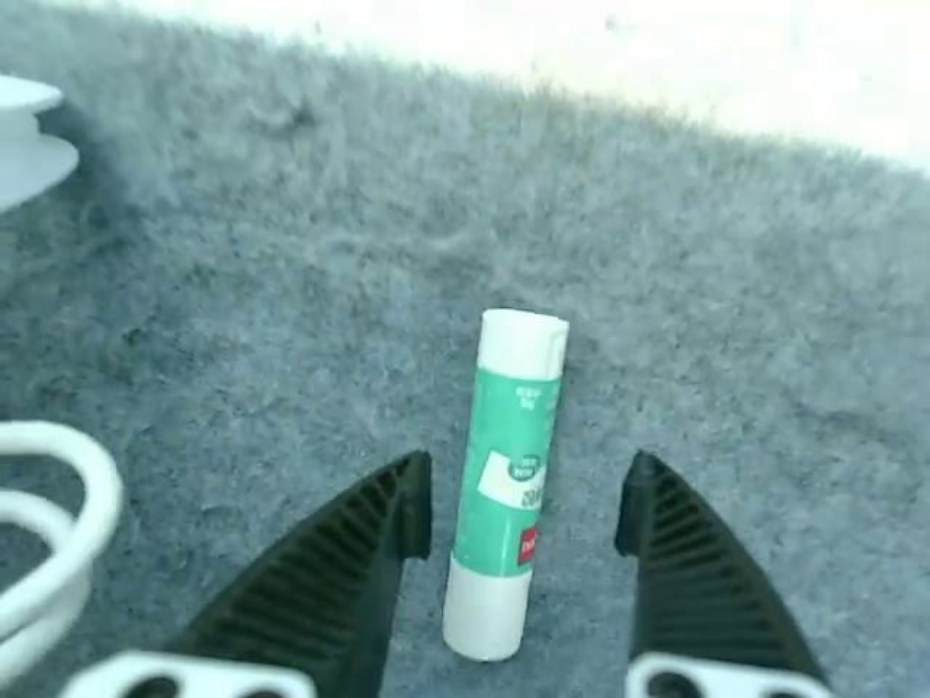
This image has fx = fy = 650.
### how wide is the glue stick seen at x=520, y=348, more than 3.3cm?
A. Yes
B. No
B. No

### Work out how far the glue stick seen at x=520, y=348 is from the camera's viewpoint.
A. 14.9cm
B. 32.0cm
A. 14.9cm

